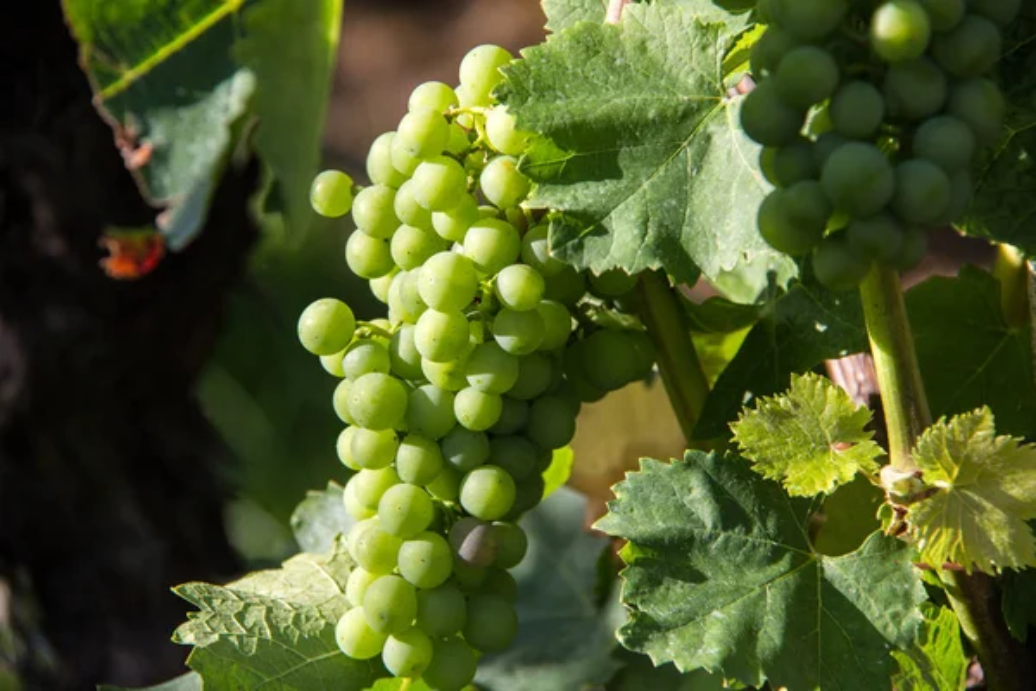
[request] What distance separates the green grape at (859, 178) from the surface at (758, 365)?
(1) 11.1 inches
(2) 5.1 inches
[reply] 2
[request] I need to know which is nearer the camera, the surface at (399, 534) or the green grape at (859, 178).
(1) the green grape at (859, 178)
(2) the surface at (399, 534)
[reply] 1
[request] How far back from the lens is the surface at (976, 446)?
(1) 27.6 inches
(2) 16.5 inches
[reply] 2
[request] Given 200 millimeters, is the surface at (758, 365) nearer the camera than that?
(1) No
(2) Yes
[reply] 1
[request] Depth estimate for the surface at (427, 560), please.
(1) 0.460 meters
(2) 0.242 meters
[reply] 1
